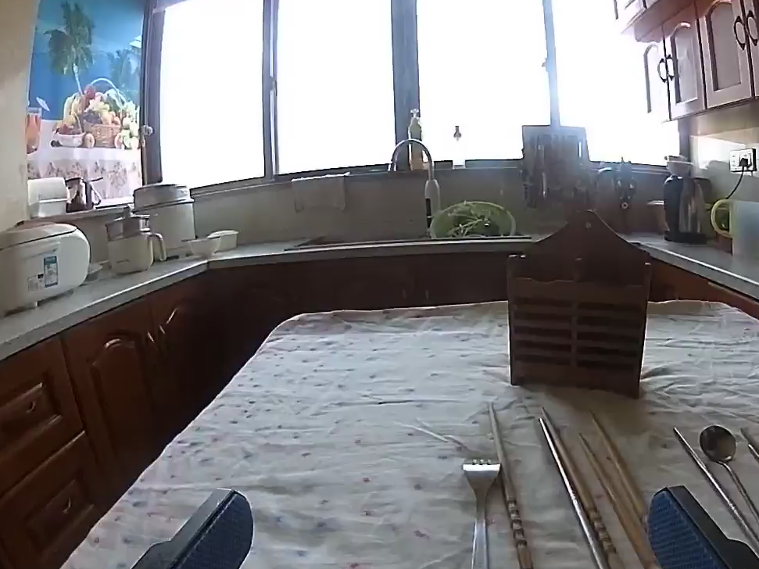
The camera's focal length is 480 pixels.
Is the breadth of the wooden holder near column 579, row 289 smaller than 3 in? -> no
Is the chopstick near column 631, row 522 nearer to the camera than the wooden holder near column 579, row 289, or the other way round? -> chopstick
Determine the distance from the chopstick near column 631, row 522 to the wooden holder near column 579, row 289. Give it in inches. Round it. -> 10
